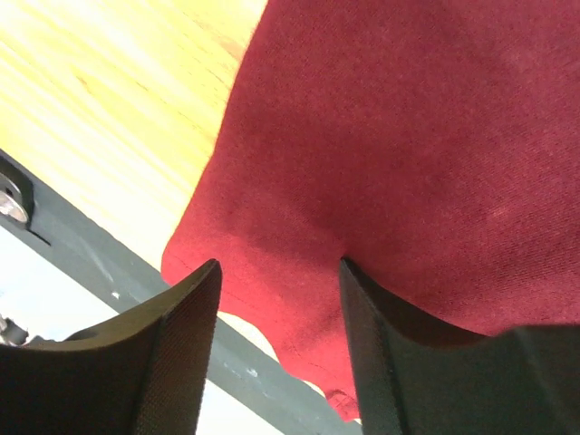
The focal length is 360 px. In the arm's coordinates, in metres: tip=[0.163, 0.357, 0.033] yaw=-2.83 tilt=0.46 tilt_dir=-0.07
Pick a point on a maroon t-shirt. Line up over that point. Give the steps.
Maroon t-shirt: at (400, 136)
Going straight down, the gripper lands at: (286, 255)
Gap right in the image ≈ 0.037 m
Gap up in the image ≈ 0.064 m
Image right, in the arm's axes = (cos(yaw), sin(yaw)) = (cos(-2.83), sin(-2.83)) = (-0.952, -0.307)
Image up, in the arm's axes = (-sin(yaw), cos(yaw)) = (0.307, -0.952)
Move = gap right × image right + gap up × image up = 0.037 × (-0.952, -0.307) + 0.064 × (0.307, -0.952) = (-0.016, -0.072) m
New position = tip + move = (0.163, 0.357) + (-0.016, -0.072) = (0.147, 0.285) m
Length of the move = √((-0.016)² + (-0.072)²) = 0.074 m
Lined up before the move (within 0.02 m)? 0.074 ≥ 0.02, so no
